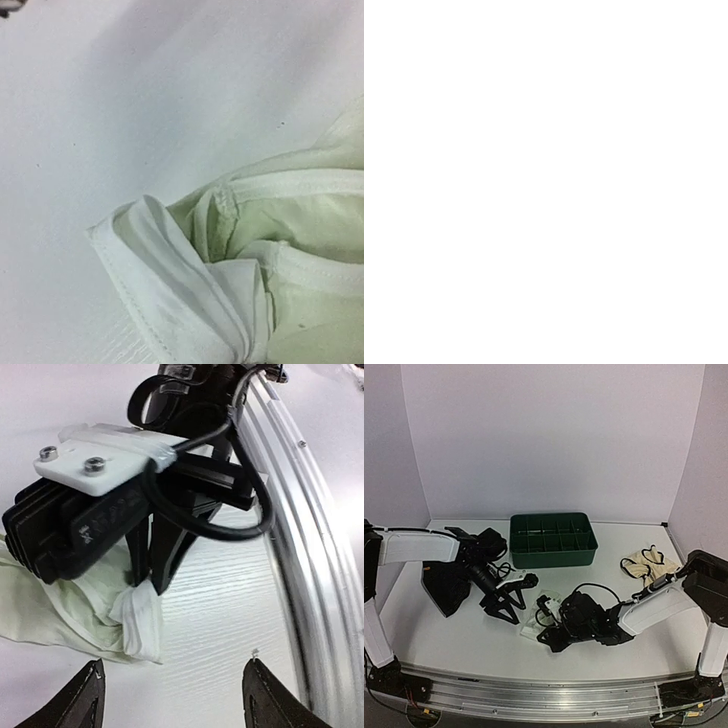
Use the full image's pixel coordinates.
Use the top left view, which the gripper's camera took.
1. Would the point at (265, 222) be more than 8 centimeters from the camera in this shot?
yep
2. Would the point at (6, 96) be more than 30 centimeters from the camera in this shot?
nope
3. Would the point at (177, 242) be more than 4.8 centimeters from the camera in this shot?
yep
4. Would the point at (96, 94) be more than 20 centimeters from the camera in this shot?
nope
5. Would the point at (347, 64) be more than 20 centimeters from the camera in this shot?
nope
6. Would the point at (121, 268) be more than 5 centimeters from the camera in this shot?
yep
